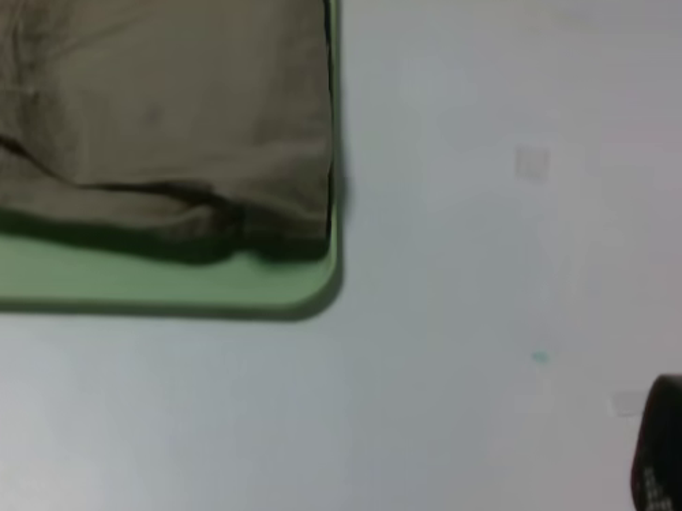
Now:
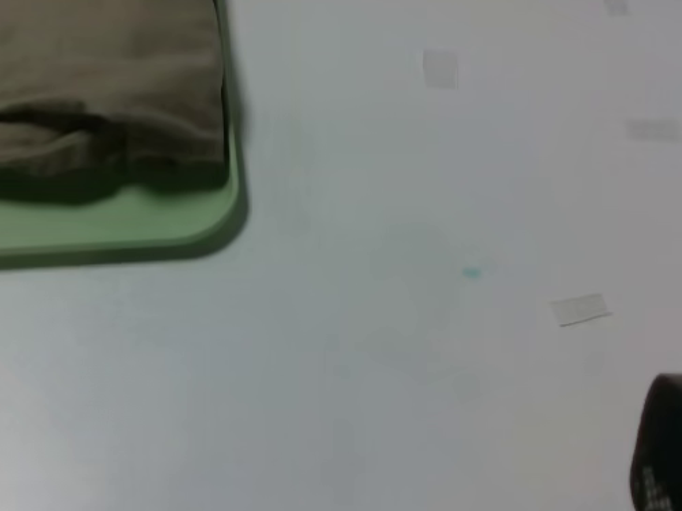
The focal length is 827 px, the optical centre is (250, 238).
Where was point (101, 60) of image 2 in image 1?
[229, 145]
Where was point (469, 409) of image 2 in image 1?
[524, 485]
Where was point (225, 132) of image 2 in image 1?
[329, 211]
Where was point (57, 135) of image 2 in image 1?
[187, 207]
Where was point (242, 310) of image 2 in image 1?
[330, 372]
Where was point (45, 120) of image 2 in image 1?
[178, 195]
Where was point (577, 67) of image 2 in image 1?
[664, 171]
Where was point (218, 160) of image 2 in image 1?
[321, 236]
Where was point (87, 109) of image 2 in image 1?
[214, 190]
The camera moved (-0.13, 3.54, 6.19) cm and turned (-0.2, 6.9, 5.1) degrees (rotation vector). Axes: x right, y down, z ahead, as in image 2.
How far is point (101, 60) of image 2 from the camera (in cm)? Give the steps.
In image 1: (229, 145)
Lens distortion: small
Without the rotation = (229, 145) rotated by (0.2, -6.9, -5.1) degrees = (120, 148)
Parallax in y = 148 - 60 = 88 px
Pixels from centre = 148 - 238 = -90 px
Depth = (focal length * move down - pixels from centre * move ahead) / parallax = (827 * 3.54 - (-90) * 6.19) / 88 = (2927.58 - (-557.1)) / 88 = 3484.68 / 88 = 39.6 cm
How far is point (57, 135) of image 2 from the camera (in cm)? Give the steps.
In image 1: (187, 207)
Lens distortion: small
Without the rotation = (187, 207) rotated by (0.2, -6.9, -5.1) degrees = (83, 214)
Parallax in y = 214 - 135 = 79 px
Pixels from centre = 214 - 238 = -24 px
Depth = (focal length * move down - pixels from centre * move ahead) / parallax = (827 * 3.54 - (-24) * 6.19) / 79 = (2927.58 - (-148.56)) / 79 = 3076.14 / 79 = 38.9 cm
